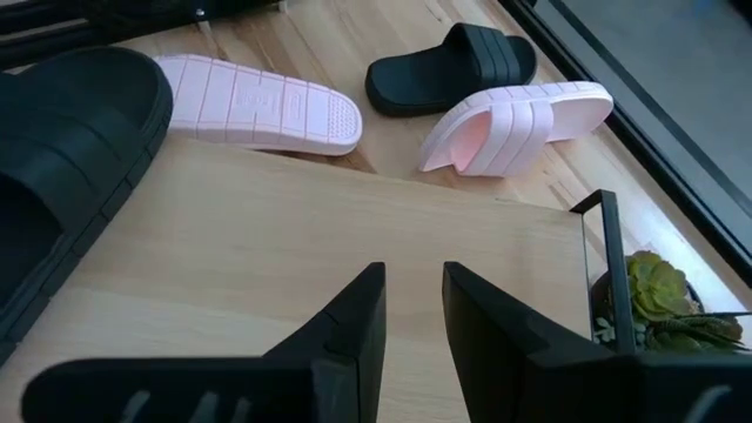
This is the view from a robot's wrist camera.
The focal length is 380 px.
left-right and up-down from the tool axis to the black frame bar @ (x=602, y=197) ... right 13.2 cm, then down 2.2 cm
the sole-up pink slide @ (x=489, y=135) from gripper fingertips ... 30.4 cm
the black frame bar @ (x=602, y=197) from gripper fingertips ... 19.1 cm
